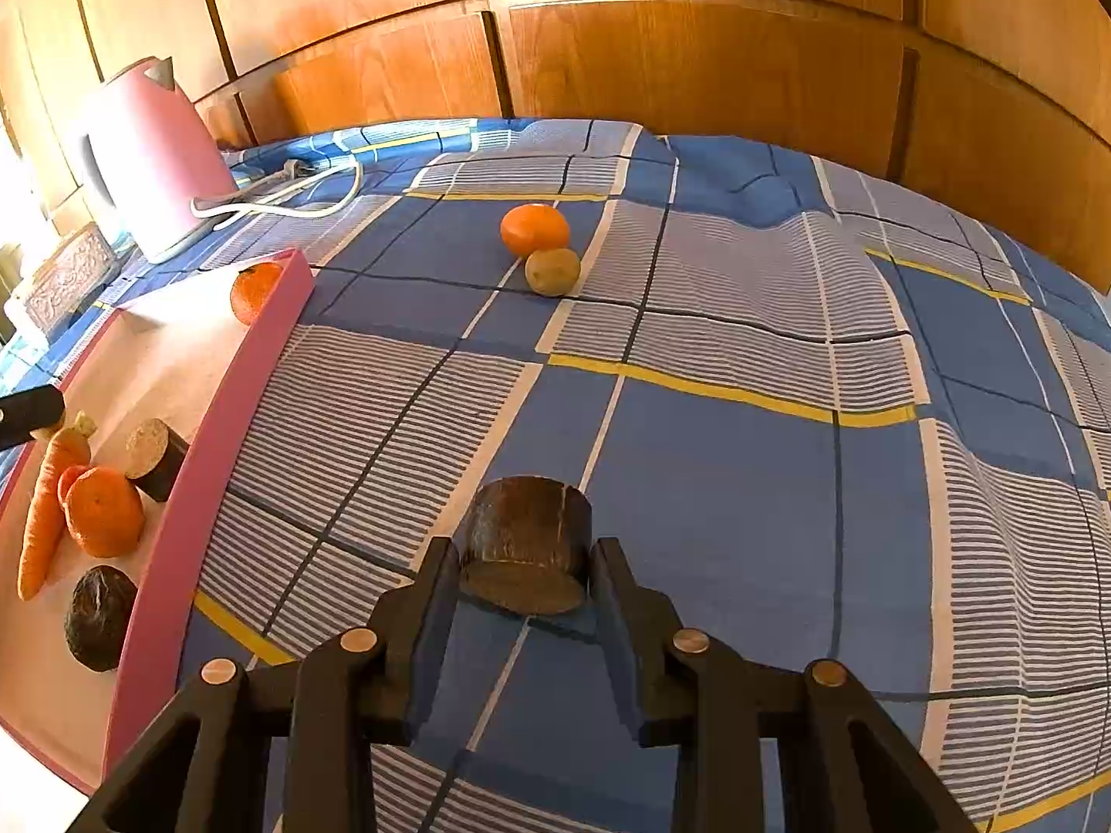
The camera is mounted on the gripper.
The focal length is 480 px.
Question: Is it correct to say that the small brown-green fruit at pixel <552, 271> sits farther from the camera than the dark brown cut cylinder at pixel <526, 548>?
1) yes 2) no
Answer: 1)

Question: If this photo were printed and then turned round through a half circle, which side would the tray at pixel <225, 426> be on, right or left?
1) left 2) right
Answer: 2)

